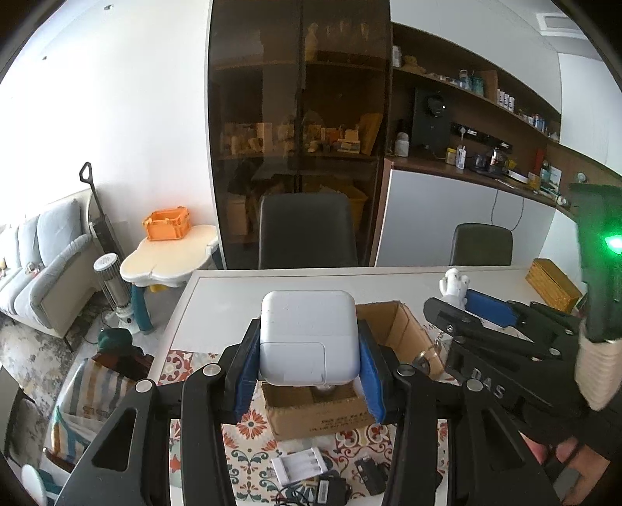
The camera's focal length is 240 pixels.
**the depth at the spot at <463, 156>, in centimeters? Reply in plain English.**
The spot at <463, 156> sits 112.2 cm from the camera.

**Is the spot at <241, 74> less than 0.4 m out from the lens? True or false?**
False

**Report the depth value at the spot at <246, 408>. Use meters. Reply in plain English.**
The estimated depth of the spot at <246, 408> from the camera is 0.074 m.

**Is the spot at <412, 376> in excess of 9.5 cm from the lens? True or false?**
False

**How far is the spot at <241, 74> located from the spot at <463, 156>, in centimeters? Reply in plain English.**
Going straight from the spot at <241, 74> to the spot at <463, 156> covers 131.2 cm.

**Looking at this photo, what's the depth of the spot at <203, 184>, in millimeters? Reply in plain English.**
Relative to the camera, the spot at <203, 184> sits at a depth of 1385 mm.

